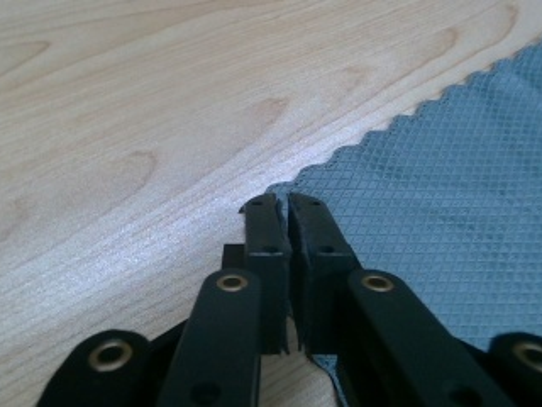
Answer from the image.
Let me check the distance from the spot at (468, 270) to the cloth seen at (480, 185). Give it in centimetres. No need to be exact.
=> 4 centimeters
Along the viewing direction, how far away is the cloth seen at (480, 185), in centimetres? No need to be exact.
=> 13 centimeters
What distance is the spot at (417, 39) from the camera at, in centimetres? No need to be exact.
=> 15 centimeters
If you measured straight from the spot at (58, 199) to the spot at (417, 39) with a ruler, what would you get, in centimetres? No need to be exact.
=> 15 centimeters
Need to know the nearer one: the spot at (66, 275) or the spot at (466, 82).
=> The spot at (66, 275)
